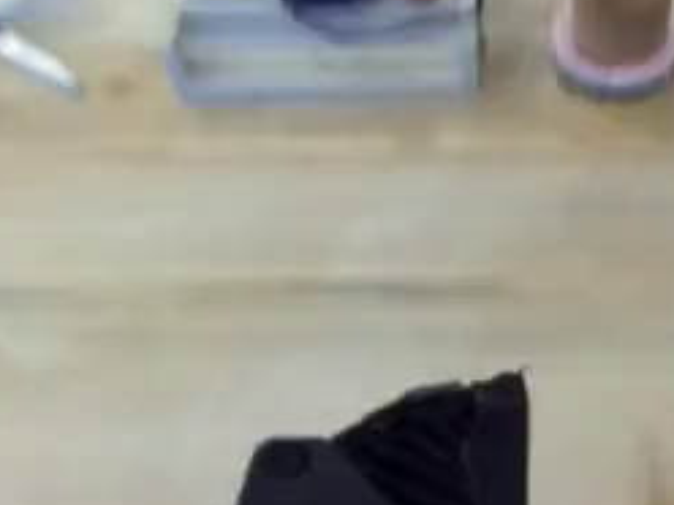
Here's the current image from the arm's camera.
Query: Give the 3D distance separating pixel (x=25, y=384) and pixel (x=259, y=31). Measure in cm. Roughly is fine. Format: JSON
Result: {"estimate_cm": 24}
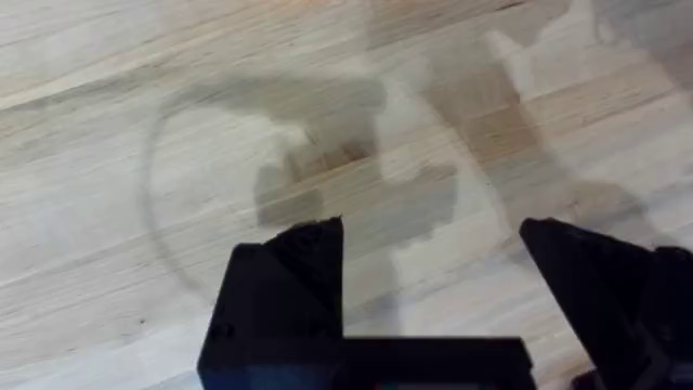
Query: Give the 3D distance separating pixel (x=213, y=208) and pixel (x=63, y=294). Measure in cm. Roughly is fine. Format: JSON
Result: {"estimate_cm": 15}
